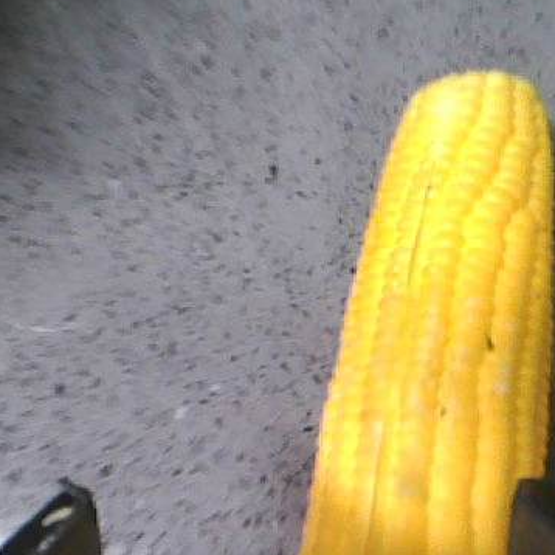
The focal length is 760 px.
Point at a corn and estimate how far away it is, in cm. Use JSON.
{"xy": [437, 405], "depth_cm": 16.1}
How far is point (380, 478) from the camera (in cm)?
16.0
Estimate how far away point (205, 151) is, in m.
0.23
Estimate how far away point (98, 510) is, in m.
0.21
